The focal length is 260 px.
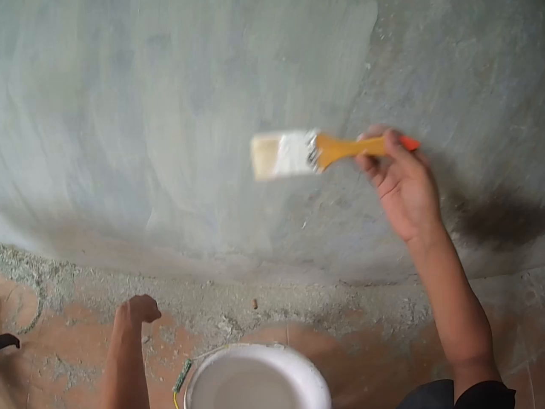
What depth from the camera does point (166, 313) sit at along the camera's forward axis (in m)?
0.679

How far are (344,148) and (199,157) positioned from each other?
0.285m

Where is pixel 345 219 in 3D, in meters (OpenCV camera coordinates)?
(0.171, 0.034, 0.601)

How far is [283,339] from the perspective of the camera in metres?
0.689

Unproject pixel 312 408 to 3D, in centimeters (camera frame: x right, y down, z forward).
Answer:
(8.6, 44.2, 43.4)

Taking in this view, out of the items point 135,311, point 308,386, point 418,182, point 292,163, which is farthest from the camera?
point 308,386

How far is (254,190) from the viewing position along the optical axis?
52.6 cm

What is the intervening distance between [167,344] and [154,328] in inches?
2.48

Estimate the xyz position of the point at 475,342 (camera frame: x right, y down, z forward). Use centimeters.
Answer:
(27.0, 18.1, 23.2)

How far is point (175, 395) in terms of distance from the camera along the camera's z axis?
367 millimetres

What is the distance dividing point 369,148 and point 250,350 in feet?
1.465

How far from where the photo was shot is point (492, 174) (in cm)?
51.5

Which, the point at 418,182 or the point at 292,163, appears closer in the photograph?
the point at 418,182

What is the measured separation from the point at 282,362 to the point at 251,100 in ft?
1.697

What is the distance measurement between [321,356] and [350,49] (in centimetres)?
75.7

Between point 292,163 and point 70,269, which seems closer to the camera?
point 292,163

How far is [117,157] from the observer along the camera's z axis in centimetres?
44.5

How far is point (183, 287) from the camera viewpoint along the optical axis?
0.754 meters

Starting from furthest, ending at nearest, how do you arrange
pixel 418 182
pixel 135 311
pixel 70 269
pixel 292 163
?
1. pixel 70 269
2. pixel 135 311
3. pixel 292 163
4. pixel 418 182

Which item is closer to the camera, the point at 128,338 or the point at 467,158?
the point at 128,338

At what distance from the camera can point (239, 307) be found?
742mm

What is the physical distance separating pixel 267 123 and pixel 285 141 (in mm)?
149

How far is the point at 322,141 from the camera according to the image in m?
0.283
